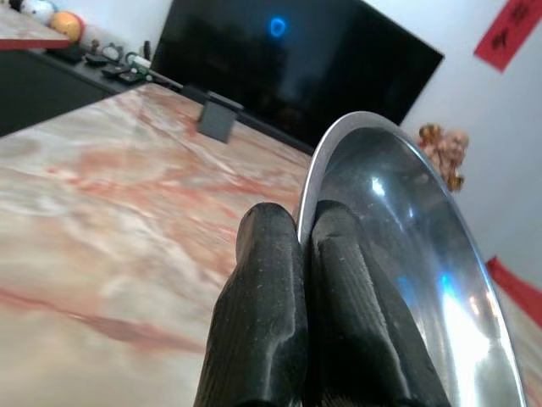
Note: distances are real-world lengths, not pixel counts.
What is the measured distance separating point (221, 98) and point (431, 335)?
1.938 ft

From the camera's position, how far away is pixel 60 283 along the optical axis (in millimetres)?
233

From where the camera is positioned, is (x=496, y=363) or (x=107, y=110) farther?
(x=107, y=110)

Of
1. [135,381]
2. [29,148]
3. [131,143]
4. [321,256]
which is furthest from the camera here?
[131,143]

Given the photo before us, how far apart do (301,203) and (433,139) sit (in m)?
1.65

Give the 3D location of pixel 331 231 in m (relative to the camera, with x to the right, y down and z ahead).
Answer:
(0.014, 0.007, 0.082)

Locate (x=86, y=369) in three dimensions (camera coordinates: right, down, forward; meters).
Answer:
(-0.105, 0.093, 0.193)

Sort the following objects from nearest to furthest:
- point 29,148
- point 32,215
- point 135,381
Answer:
1. point 135,381
2. point 32,215
3. point 29,148

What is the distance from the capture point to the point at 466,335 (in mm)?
209

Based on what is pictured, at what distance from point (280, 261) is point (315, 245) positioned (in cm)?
1.6

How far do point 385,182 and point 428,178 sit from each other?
1.25 inches

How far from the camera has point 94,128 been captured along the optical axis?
1.530 ft

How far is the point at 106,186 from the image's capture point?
358 mm

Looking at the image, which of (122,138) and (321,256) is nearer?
(321,256)

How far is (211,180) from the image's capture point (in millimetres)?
502

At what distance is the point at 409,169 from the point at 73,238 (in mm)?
254

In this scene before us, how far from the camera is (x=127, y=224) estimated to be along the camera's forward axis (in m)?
0.32

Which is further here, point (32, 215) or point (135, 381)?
point (32, 215)

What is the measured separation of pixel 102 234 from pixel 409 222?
24.4 centimetres

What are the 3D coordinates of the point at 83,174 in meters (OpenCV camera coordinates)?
(-0.199, -0.031, 0.360)

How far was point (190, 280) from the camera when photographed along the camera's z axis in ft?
0.97

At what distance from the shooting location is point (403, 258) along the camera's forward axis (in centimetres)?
20.6

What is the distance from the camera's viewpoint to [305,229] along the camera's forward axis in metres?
0.09
